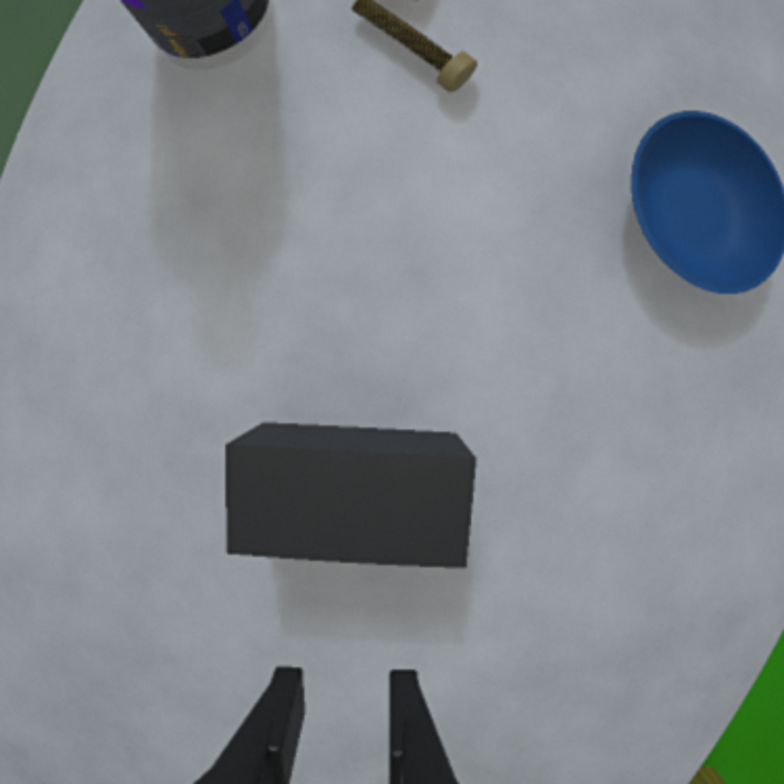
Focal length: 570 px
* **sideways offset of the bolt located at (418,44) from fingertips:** 25 mm right
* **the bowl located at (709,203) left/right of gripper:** right
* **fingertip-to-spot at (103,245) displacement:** 145 mm left, 148 mm up, 165 mm forward
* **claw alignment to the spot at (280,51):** 48 mm left, 252 mm up
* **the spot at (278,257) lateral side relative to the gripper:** left
